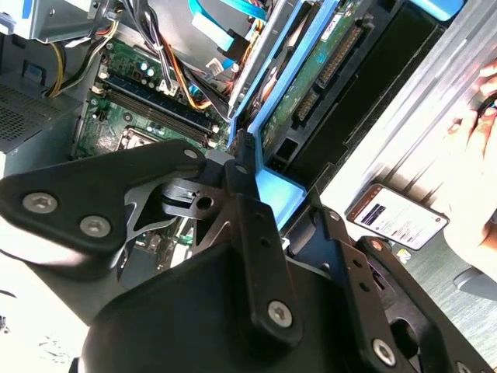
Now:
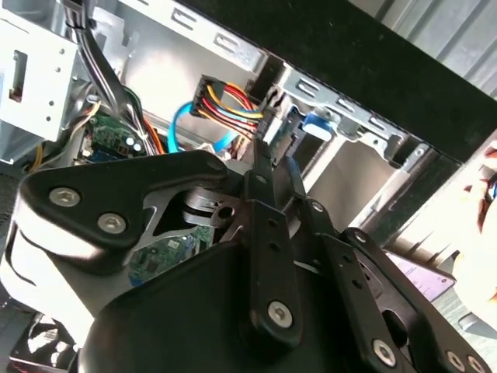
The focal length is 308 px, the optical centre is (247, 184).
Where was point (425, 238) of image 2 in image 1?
[420, 175]
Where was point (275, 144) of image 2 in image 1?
[280, 24]
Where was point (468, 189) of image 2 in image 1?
[459, 122]
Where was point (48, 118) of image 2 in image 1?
out of view
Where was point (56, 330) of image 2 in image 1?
hidden
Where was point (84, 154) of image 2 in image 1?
[101, 77]
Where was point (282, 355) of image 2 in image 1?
on the gripper
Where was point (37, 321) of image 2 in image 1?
hidden
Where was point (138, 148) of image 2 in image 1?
[151, 73]
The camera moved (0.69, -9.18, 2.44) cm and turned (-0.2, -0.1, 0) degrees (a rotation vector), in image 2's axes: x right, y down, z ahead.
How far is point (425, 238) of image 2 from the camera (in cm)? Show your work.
Match in image 1: (420, 175)
Lens distortion: small
Corrected for the turn = (420, 175) rotated by (0.2, 0.1, 0) degrees = (421, 174)
Disparity in y = 174 - 238 = -64 px
Pixels from centre = 174 - 184 = -10 px
Depth = (focal length * move down - pixels from centre * move ahead) / disparity = (308 * (-9.18) - (-10) * 2.44) / (-64) = (-2827.44 - (-24.4)) / (-64) = -2803.04 / (-64) = 43.8 cm
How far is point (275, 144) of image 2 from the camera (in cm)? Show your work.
Match in image 1: (280, 24)
Lens distortion: small
Corrected for the turn = (280, 24) rotated by (0.2, 0.1, 0) degrees = (281, 23)
Disparity in y = 23 - 144 = -121 px
Pixels from centre = 23 - 184 = -161 px
Depth = (focal length * move down - pixels from centre * move ahead) / disparity = (308 * (-9.18) - (-161) * 2.44) / (-121) = (-2827.44 - (-392.84)) / (-121) = -2434.6 / (-121) = 20.1 cm
